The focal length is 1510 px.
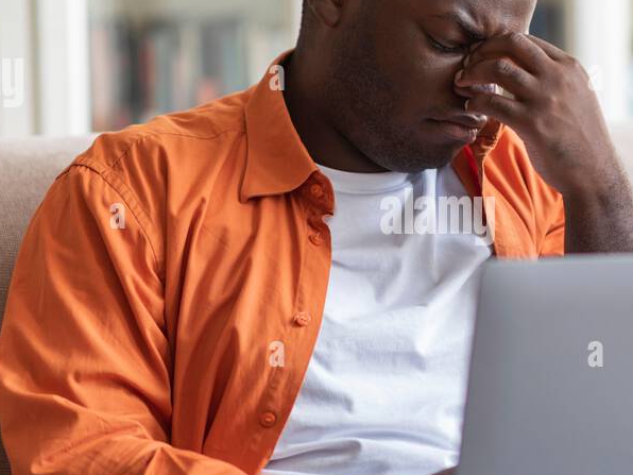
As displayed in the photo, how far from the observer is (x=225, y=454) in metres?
1.25

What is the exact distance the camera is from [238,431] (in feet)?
4.11

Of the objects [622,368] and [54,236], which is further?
[54,236]

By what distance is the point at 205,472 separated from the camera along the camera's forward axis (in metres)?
1.11

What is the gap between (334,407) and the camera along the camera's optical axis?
1.27 meters

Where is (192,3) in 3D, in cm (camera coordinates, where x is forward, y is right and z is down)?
(262, -21, -40)

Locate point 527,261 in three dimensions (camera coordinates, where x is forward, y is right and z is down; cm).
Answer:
(96, 14, 2)

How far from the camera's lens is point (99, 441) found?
1.14 m

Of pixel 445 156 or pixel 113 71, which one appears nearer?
pixel 445 156

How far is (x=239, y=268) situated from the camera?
1.30 metres

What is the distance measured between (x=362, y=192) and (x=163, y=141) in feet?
0.61

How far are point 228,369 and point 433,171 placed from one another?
0.31m

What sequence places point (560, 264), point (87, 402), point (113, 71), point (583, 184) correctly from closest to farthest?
point (560, 264)
point (87, 402)
point (583, 184)
point (113, 71)

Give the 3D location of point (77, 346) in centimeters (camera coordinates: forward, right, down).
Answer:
(119, -19, 9)

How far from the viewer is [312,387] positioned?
1272mm

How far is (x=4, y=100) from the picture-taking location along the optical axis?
2540 millimetres

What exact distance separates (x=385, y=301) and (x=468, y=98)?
0.65ft

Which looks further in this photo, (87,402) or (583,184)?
(583,184)

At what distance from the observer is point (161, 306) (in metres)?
1.27

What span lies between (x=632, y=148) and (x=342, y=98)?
41 cm

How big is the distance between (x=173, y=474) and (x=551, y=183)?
0.49 m

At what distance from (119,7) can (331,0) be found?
4.17ft

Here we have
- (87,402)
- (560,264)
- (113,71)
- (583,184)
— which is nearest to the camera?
(560,264)
